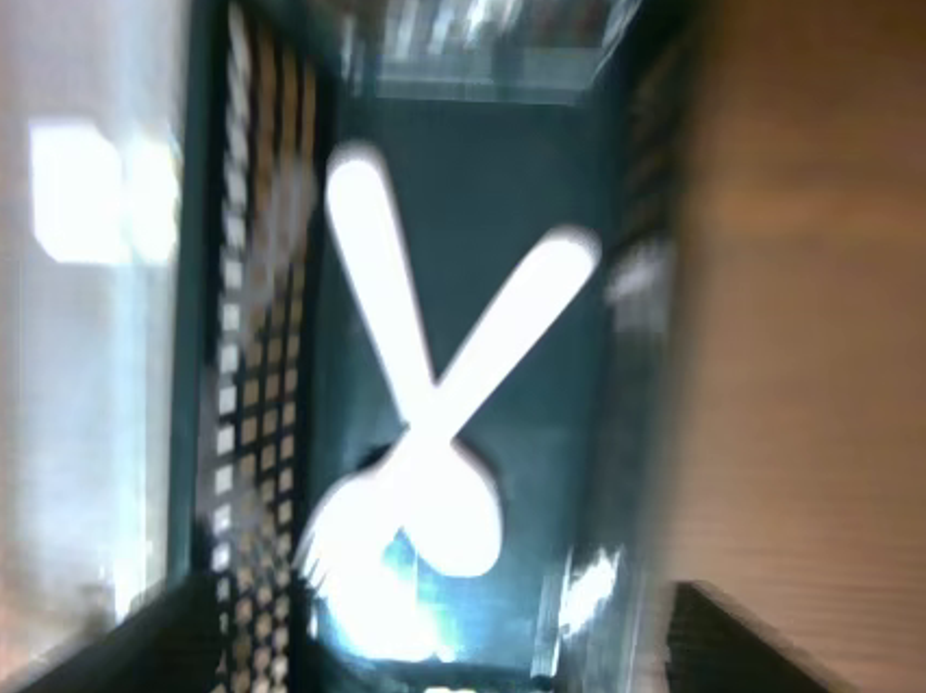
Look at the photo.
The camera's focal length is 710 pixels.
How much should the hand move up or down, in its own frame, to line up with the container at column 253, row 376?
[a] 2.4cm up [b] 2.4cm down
b
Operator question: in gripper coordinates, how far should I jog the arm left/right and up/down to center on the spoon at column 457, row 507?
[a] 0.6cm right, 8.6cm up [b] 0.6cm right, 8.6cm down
b
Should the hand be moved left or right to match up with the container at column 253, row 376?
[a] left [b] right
a
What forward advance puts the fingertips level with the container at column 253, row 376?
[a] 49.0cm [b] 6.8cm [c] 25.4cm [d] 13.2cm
d
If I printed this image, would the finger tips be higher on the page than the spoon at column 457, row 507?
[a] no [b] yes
a
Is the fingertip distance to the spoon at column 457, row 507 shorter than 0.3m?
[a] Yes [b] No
a
